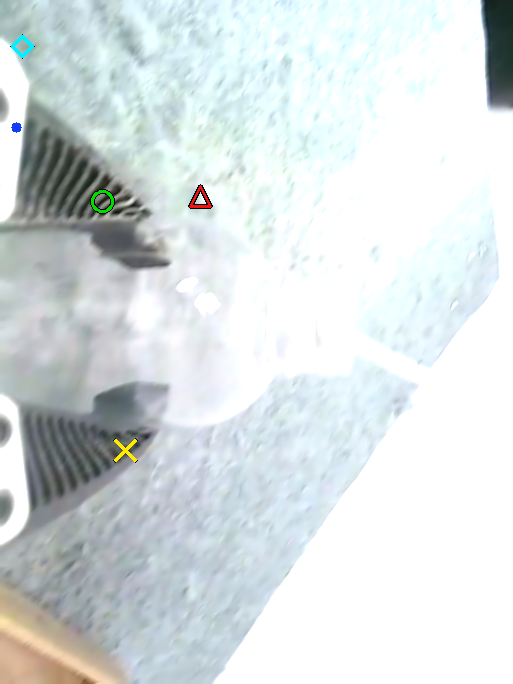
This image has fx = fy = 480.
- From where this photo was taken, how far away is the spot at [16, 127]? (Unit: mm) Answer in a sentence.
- The range from the camera to the spot at [16, 127] is 74 millimeters.
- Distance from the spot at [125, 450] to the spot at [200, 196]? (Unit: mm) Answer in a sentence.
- Measured in 3D, the distance from the spot at [200, 196] to the spot at [125, 450] is 214 millimeters.
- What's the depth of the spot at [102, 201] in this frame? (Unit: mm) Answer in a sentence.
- The camera sees the spot at [102, 201] at a depth of 98 millimeters.
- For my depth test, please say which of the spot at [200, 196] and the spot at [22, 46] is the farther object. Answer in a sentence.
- Checking the spot at [200, 196] against the spot at [22, 46], the farther from the camera turns out to be the spot at [200, 196].
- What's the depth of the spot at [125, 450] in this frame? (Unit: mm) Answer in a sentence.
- Along the camera's viewing axis, the spot at [125, 450] is 108 millimeters out.
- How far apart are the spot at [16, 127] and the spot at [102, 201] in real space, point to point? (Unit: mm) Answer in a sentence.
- Going straight from the spot at [16, 127] to the spot at [102, 201] covers 25 millimeters.
